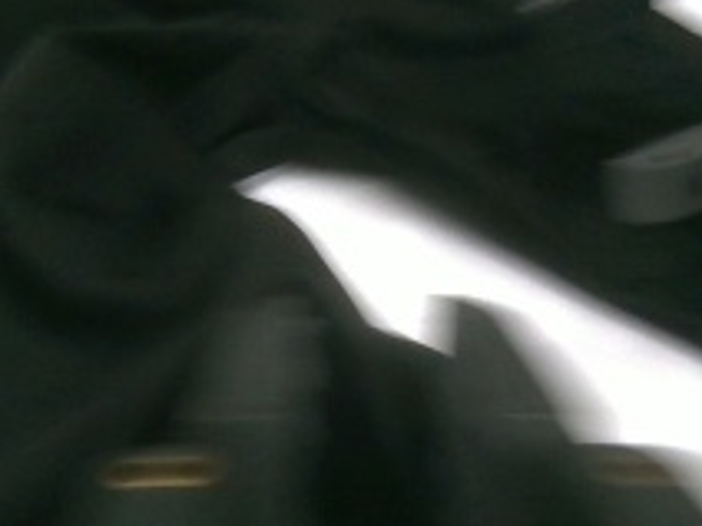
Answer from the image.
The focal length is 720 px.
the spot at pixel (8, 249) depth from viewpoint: 16.9 cm.
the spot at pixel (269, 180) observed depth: 21.9 cm.
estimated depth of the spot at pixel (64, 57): 20.7 cm.
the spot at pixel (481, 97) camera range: 26.6 cm.
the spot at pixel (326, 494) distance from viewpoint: 14.2 cm.
